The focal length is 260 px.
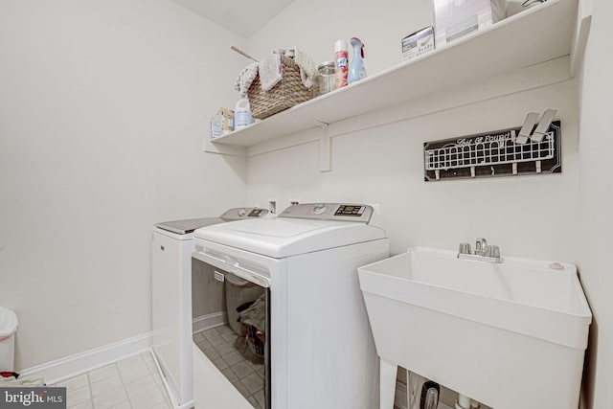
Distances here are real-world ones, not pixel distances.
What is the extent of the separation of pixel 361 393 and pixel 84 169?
7.14ft

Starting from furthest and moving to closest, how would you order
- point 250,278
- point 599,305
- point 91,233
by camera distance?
1. point 91,233
2. point 250,278
3. point 599,305

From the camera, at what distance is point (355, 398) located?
1.16m

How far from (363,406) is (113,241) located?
1923mm

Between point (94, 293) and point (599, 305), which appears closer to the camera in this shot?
point (599, 305)

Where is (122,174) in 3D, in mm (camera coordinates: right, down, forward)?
(-1366, -220, 1891)

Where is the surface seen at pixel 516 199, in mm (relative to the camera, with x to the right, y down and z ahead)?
(886, -20, 1076)

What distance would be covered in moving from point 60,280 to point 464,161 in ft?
8.19

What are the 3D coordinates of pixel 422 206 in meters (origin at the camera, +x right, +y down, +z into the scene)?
(0.62, 0.01, 1.35)

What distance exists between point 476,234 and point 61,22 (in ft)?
9.07

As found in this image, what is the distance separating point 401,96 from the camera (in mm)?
1345

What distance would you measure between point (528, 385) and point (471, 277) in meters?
0.43

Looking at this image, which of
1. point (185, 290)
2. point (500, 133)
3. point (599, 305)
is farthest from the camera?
point (185, 290)

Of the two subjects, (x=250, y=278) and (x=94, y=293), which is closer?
(x=250, y=278)

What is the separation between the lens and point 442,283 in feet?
3.84

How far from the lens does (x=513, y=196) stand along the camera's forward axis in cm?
108

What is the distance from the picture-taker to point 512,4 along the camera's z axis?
3.39ft

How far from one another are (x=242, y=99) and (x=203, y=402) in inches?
79.2

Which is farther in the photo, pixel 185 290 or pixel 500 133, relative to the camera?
pixel 185 290

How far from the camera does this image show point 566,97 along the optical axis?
970 millimetres

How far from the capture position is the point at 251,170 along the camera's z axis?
2568 mm

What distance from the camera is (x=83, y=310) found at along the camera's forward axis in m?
1.76

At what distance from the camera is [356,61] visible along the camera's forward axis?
1307 mm
